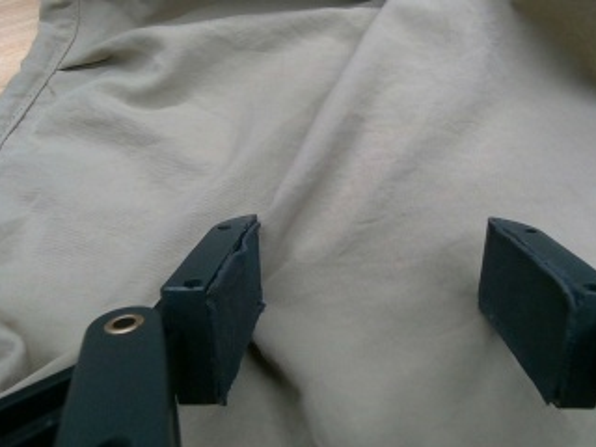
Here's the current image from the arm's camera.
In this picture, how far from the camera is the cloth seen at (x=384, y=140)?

About 0.131 metres.

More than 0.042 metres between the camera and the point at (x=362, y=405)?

Yes.

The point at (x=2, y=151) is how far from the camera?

About 0.145 metres.

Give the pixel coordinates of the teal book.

No teal book in view.

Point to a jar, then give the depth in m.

Not visible.

